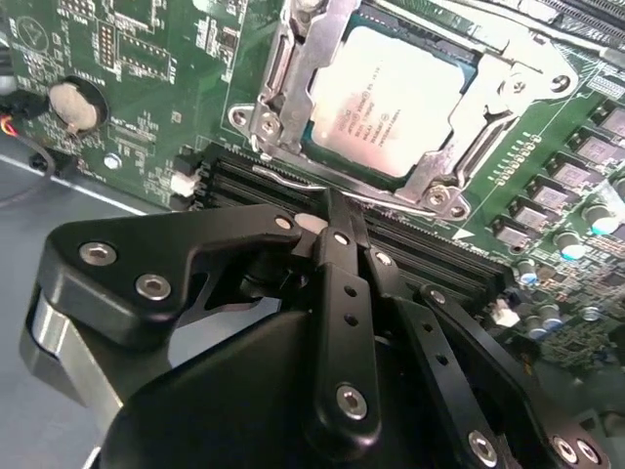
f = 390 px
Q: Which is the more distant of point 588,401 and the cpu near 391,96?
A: point 588,401
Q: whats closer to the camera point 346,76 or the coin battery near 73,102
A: point 346,76
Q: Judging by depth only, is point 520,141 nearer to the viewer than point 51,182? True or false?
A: true
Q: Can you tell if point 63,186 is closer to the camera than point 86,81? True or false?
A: false
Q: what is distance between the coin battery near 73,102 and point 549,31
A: approx. 17.2 cm
